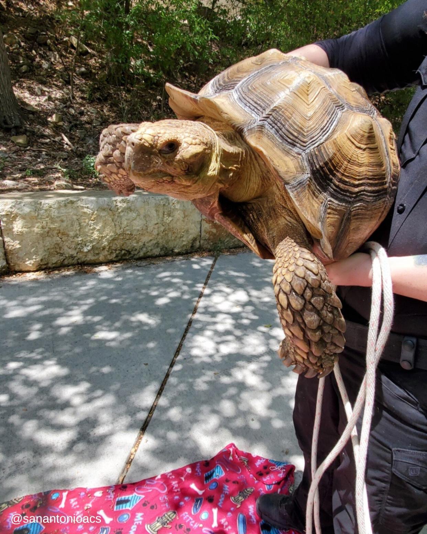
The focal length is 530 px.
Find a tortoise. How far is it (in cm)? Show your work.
Pixel: (274, 180)
Edges: (170, 84), (343, 346)
Apparent size = sqrt((343 - 170)^2 + (346 - 84)^2) = 314 px
True size ≈ 39.0 cm
Distance from the camera = focal length * true size / apparent size = 530 * 39.0 / 314 = 65.8 cm
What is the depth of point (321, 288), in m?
0.634
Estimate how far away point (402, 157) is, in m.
0.678
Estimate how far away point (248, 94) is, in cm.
68.3
